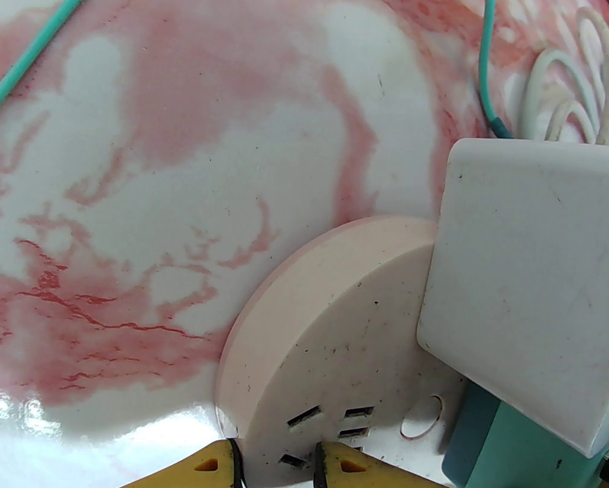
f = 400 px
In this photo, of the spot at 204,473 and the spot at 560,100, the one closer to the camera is the spot at 204,473.
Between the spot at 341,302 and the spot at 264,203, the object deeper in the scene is the spot at 264,203.
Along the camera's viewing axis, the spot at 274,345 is 8.2 cm out.
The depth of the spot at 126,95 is 7.9 cm.
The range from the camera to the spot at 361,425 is 9.0 cm.
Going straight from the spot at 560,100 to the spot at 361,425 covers 18.6 cm.
